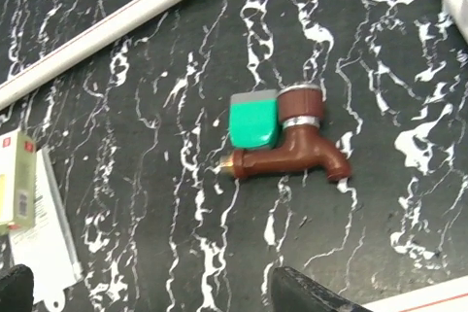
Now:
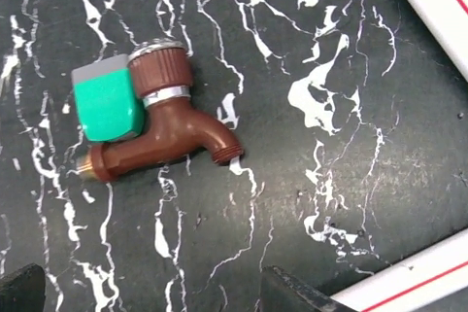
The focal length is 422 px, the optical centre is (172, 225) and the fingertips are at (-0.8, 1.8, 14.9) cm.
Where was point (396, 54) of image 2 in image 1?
out of view
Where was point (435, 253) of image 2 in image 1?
out of view
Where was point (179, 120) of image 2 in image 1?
[308, 142]
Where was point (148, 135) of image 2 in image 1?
[280, 149]
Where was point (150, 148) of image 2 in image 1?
[280, 158]
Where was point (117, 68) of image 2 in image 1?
[266, 98]
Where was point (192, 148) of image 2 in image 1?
[312, 164]
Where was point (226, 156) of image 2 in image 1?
[339, 174]
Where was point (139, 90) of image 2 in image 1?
[281, 115]
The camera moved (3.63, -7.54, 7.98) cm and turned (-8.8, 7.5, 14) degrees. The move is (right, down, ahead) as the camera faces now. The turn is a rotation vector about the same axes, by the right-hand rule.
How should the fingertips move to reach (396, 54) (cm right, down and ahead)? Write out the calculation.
Same point in image 1: out of view, so can't triangulate
Depth by eye ≈ 23.7 cm
Right of the camera ≈ 12.7 cm
Down from the camera ≈ -9.7 cm
Offset = (right, down, depth) − fingertips = (12.7, -9.7, 23.7) − (-0.8, 1.8, 14.9) = (13.5, -11.5, 8.8) cm
Would the fingertips close on that exact spot? no
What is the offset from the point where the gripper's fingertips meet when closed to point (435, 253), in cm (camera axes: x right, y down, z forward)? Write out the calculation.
Same point in image 1: out of view, so can't triangulate
Depth by eye ≈ 21.4 cm
Right of the camera ≈ 13.5 cm
Down from the camera ≈ 1.4 cm
Offset = (right, down, depth) − fingertips = (13.5, 1.4, 21.4) − (-0.8, 1.8, 14.9) = (14.3, -0.4, 6.5) cm
Would the fingertips close on that exact spot? no
